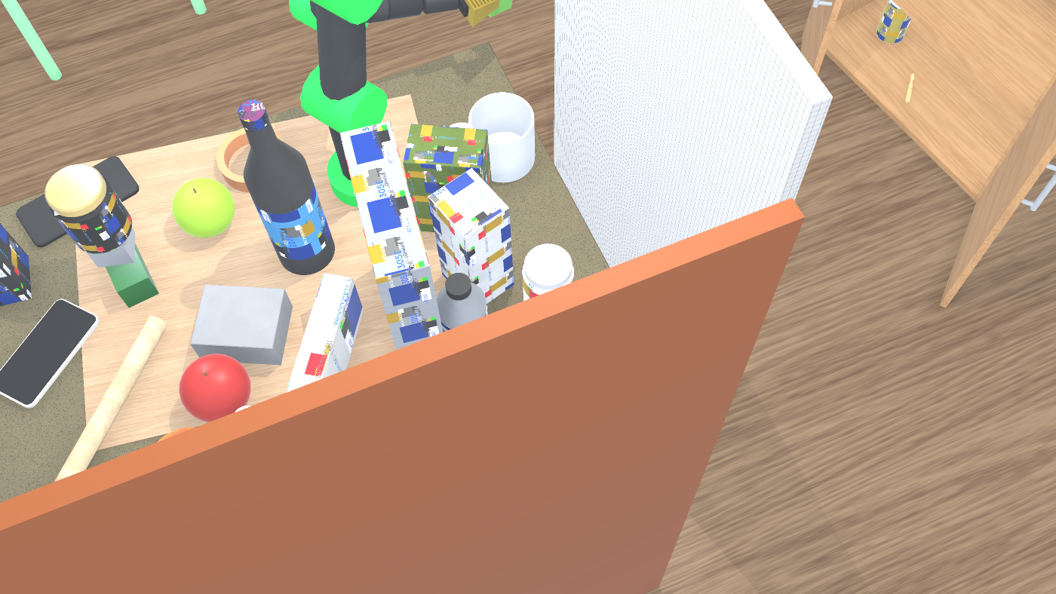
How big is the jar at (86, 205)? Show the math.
True size ≈ 11.4 cm
Endpoints: (59, 169), (117, 247)
Apparent size = √((117 − 59)² + (247 − 169)²) = 97 px
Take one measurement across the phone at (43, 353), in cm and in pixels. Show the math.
True size ≈ 14.1 cm
Endpoints: (9, 398), (80, 307)
Apparent size = √((80 − 9)² + (398 − 307)²) = 115 px
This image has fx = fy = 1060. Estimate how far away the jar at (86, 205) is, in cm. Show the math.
Distance from the camera = focal length × true size ÷ apparent size = 1060 × 11.4 ÷ 97 = 124.6 cm
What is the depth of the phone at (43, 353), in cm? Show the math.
Distance from the camera = focal length × true size ÷ apparent size = 1060 × 14.1 ÷ 115 = 130.0 cm
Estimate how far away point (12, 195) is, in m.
2.386
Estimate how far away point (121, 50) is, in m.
2.583
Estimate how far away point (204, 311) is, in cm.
133.0
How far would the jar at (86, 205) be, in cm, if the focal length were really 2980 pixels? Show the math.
Distance from the camera = focal length × true size ÷ apparent size = 2980 × 11.4 ÷ 97 = 350.2 cm
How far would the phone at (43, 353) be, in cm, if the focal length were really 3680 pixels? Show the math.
Distance from the camera = focal length × true size ÷ apparent size = 3680 × 14.1 ÷ 115 = 451.2 cm
